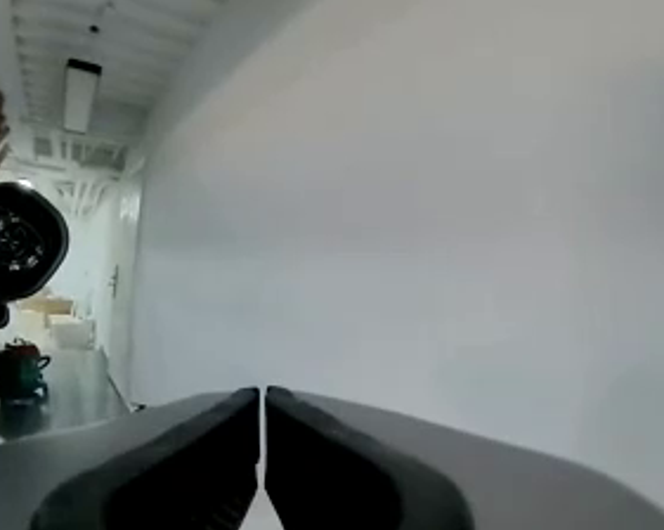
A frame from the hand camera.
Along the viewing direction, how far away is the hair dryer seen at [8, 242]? The depth is 7.4 inches.
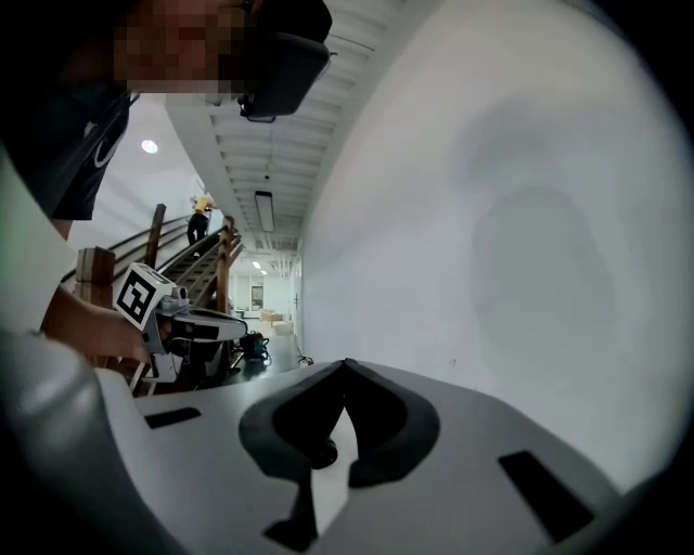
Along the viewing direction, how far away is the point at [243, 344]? The depth is 94.7 inches.
